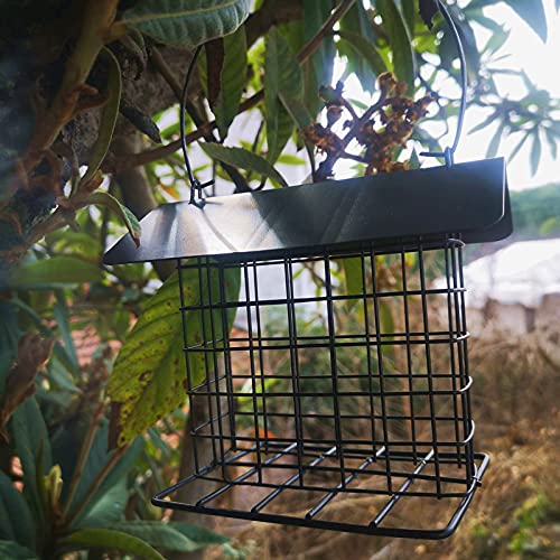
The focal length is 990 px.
**In this photo, does the black metal roof panel lie less than 200 mm from the point the shot was taken from? Write 1 for yes and 0 for no.**
0

**In this photo, does the leaf with brown spot seen at <161, 354> lie less than 200 mm from the point the shot was taken from? Write 1 for yes and 0 for no.**
0

**In this photo, does the point at <224, 14> lie less than 100 mm from the point the shot was taken from? Write 1 for yes and 0 for no.**
0

**In this photo, does the point at <296, 198> lie less than 200 mm from the point the shot was taken from? Write 1 for yes and 0 for no.**
0

